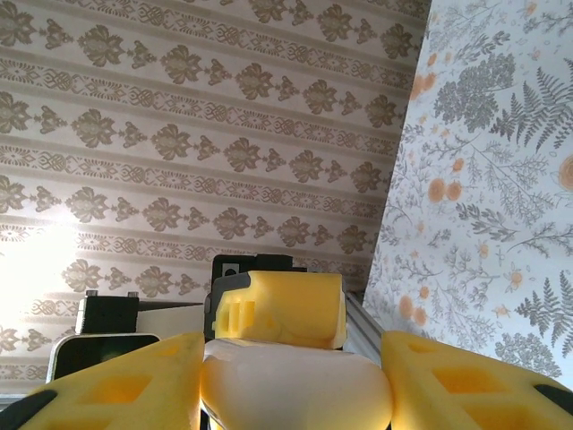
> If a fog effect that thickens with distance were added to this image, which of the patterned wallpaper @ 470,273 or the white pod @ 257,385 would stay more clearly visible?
The white pod
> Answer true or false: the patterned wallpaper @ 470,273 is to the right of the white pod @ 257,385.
True
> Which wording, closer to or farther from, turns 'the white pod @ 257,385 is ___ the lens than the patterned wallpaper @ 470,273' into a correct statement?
Closer to
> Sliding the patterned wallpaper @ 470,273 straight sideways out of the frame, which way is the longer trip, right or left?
Left
